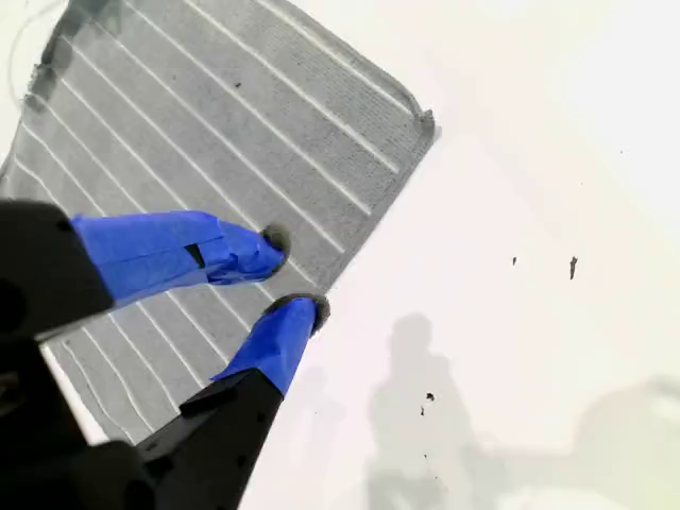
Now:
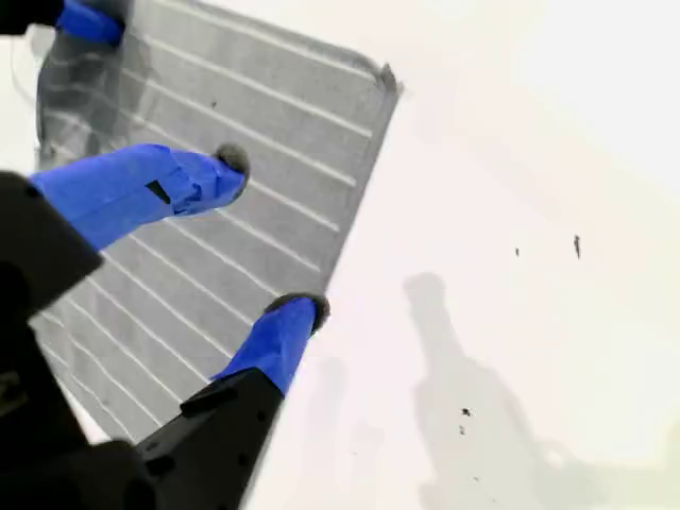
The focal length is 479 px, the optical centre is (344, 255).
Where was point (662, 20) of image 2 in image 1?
out of view
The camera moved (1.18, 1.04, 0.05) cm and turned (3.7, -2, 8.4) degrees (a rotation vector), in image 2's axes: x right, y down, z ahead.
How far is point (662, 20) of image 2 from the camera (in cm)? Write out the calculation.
Same point in image 1: out of view, so can't triangulate
Depth ≈ 17.5 cm
